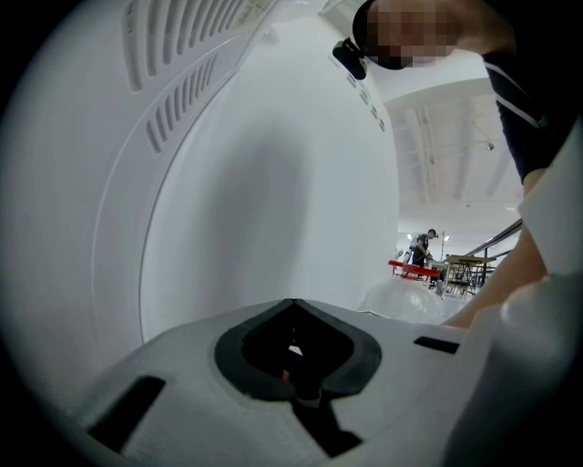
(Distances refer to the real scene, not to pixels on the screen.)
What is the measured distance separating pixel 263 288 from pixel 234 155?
0.708 feet

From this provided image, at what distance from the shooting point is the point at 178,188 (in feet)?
0.450

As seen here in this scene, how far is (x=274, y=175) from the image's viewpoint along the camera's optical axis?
0.227m

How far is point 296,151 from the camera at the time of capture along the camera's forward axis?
25.7 cm

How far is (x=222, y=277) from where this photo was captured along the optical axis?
0.176 metres

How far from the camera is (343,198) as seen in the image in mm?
370

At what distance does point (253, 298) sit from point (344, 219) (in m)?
0.305

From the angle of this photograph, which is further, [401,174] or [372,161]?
[401,174]

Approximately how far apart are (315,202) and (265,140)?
0.523ft

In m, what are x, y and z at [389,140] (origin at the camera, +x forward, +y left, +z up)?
(0.819, -0.753, 0.727)

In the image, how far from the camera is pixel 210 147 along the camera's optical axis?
0.158 meters

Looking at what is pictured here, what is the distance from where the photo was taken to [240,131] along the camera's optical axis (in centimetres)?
18.2

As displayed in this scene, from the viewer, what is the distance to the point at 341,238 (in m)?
0.363

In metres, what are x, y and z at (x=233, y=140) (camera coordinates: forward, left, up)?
(0.177, 0.090, 0.141)

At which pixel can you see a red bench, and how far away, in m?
(414,269), 0.356 m

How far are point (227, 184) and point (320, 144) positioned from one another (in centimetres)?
25.3

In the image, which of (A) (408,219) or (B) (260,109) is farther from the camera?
(A) (408,219)
